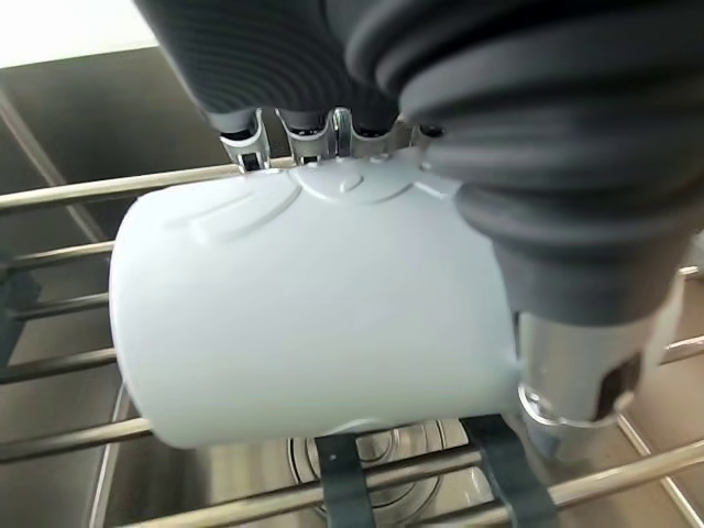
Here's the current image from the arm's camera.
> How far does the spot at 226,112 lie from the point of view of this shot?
3.0 inches
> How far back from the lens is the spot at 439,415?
3.5 inches
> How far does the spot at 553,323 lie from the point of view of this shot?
2.6 inches
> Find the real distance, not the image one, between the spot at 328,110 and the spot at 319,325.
1.8 inches
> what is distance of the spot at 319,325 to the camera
3.0 inches
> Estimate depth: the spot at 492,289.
3.1 inches
